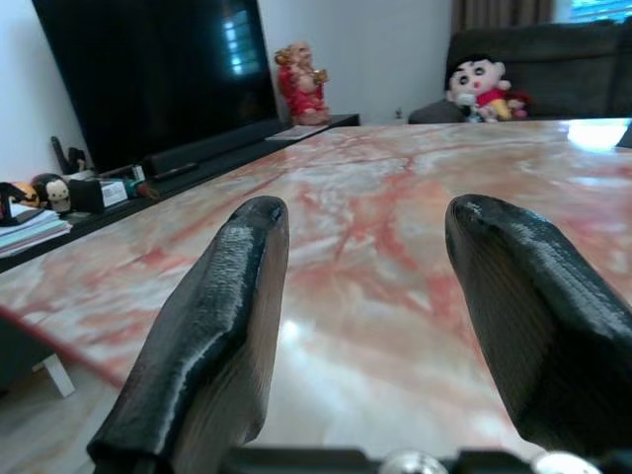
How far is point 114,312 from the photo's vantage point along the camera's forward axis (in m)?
0.375

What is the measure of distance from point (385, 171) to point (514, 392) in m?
0.587

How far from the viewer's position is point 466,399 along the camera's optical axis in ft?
0.737

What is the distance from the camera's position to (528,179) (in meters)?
0.521

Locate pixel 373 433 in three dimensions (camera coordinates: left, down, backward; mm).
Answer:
(-31, 106, -214)

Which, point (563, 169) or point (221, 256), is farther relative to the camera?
point (563, 169)

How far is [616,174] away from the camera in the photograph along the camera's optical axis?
1.622 ft

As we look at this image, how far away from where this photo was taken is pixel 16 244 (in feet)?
3.234

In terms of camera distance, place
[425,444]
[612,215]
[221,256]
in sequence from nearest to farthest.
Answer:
[221,256], [425,444], [612,215]

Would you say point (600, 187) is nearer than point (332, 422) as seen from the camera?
No

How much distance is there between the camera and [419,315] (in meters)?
0.299

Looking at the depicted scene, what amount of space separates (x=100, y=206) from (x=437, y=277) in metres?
1.112

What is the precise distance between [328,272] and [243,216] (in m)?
0.301

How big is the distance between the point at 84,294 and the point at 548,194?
1.727ft

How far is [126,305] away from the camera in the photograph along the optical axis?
0.382 meters

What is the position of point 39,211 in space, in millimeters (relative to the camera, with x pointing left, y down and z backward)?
(734, -57, -1070)

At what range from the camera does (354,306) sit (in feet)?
1.052

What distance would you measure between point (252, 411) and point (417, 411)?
0.183m

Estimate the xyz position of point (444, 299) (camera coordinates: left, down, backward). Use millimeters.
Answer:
(-100, 51, -311)

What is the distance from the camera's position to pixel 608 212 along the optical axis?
40.7 centimetres

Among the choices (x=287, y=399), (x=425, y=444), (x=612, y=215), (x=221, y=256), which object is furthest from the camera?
(x=612, y=215)

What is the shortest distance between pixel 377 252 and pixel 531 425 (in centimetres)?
33.2

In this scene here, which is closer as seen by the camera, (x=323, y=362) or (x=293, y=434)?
(x=293, y=434)
